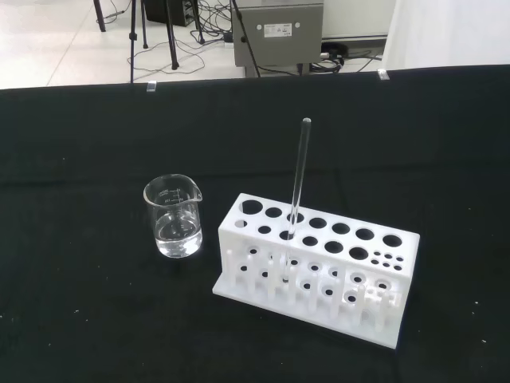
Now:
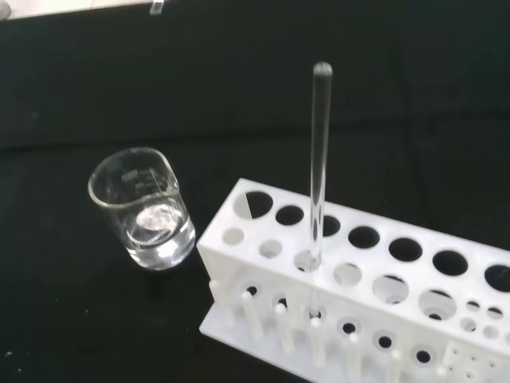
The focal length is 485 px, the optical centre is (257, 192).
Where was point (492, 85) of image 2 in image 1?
[390, 150]
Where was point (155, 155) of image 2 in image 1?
[186, 179]
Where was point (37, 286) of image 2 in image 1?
[90, 270]
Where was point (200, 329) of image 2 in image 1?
[213, 290]
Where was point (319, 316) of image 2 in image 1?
[288, 280]
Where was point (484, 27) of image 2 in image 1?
[385, 114]
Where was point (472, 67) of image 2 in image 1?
[378, 139]
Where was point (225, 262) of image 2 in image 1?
[235, 240]
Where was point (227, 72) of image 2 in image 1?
[212, 135]
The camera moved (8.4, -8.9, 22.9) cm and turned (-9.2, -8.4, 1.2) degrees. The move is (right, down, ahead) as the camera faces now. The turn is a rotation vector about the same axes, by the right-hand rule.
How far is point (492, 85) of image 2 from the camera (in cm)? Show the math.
In image 1: (390, 150)
Lens distortion: small
With the camera's turn undone = (390, 150) rotated by (9.2, 8.4, -1.2) degrees = (474, 61)
Parallax in y = 61 - 85 = -24 px
Pixels from centre = 61 - 192 = -131 px
Depth = (focal length × move down - pixels from centre × move ahead) / parallax = (485 × (-8.9) - (-131) × 22.9) / (-24) = (-4316.5 - (-2999.9)) / (-24) = -1316.6 / (-24) = 54.9 cm
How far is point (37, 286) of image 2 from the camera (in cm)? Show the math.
In image 1: (90, 270)
Lens distortion: small
With the camera's turn undone = (90, 270) rotated by (9.2, 8.4, -1.2) degrees = (169, 192)
Parallax in x = 169 - 37 = 132 px
Pixels from centre = 169 - 257 = -88 px
Depth = (focal length × move right - pixels from centre × move ahead) / parallax = (485 × 8.4 - (-88) × 22.9) / 132 = (4074 - (-2015.2)) / 132 = 6089.2 / 132 = 46.1 cm
